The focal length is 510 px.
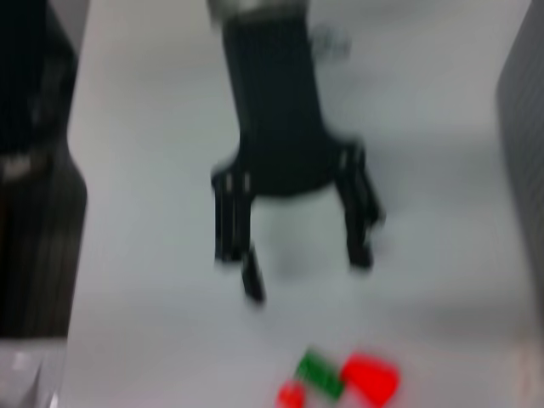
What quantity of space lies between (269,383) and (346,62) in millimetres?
270

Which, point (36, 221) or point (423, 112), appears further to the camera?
point (36, 221)

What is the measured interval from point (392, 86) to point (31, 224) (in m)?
1.10

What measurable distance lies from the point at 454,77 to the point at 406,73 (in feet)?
0.13

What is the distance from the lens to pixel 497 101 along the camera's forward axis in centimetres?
41.2

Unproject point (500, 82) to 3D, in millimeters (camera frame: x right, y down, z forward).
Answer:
(175, -97, 408)

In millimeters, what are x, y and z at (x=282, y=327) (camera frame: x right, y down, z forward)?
(3, 82, 350)

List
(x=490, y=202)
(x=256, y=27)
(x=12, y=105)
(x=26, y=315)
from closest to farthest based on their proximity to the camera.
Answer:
1. (x=256, y=27)
2. (x=490, y=202)
3. (x=26, y=315)
4. (x=12, y=105)

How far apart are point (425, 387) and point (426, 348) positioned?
24 mm

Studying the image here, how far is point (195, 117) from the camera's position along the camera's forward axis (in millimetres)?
429

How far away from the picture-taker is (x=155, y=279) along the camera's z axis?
37.0cm

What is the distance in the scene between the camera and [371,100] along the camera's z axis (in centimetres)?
42.6

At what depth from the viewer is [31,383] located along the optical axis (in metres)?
0.78

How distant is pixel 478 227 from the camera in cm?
37.3

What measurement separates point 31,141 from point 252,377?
47.39 inches

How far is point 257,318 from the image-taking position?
1.160ft

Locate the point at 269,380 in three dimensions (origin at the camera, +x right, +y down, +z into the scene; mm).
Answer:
(-5, 113, 336)

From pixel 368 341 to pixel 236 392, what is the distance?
0.09 m

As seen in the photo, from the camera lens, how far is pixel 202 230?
1.261ft

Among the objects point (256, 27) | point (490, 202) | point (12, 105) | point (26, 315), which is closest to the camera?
point (256, 27)

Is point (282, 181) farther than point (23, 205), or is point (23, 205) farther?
point (23, 205)

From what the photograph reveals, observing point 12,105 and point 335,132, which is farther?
point 12,105

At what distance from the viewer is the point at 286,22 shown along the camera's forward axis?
0.841ft
